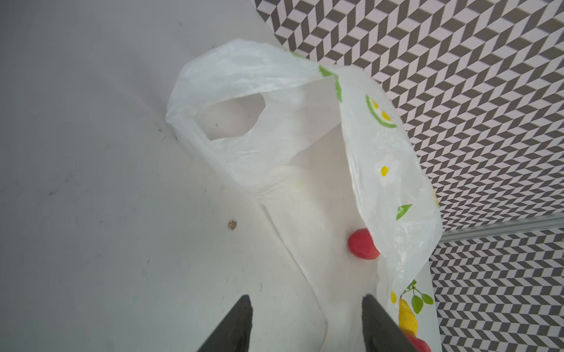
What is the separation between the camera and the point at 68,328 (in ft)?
0.425

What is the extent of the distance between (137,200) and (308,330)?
0.815 ft

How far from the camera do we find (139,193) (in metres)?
0.176

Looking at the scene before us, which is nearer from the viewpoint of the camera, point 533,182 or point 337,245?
point 337,245

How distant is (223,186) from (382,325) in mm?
211

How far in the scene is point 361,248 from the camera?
0.382 metres

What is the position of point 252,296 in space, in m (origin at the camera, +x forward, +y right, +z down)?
(0.226, -0.055, 0.114)

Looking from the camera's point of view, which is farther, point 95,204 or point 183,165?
point 183,165

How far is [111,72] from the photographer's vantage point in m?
0.185

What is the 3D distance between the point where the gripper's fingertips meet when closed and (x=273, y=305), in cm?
17.2

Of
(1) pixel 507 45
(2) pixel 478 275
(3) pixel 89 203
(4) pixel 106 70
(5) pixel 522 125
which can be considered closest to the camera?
(3) pixel 89 203

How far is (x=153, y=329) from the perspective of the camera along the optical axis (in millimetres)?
159

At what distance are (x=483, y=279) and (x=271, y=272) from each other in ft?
2.695

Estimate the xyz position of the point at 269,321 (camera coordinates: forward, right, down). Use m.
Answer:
(0.232, -0.037, 0.144)

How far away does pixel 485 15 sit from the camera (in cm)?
33.9

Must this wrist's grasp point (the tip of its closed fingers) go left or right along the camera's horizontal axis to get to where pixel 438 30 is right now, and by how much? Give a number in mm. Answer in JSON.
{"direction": "right", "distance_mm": 252}

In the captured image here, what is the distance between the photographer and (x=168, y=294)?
0.564 ft

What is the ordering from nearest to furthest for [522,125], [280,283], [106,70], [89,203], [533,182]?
[89,203] < [106,70] < [280,283] < [522,125] < [533,182]

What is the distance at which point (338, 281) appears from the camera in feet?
1.134

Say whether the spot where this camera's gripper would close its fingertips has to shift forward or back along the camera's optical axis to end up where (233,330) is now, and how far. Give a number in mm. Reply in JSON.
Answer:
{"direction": "back", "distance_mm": 27}

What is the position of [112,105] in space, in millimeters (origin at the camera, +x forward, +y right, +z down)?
(179, -170, -71)

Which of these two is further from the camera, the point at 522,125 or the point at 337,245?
the point at 522,125

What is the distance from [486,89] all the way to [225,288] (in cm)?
59.9

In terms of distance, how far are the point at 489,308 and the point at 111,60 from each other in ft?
3.364

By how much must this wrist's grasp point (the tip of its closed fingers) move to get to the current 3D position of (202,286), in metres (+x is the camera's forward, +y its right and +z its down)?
(0.099, -0.095, 0.037)

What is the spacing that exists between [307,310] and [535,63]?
0.589 metres

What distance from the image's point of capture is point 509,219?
0.692 m
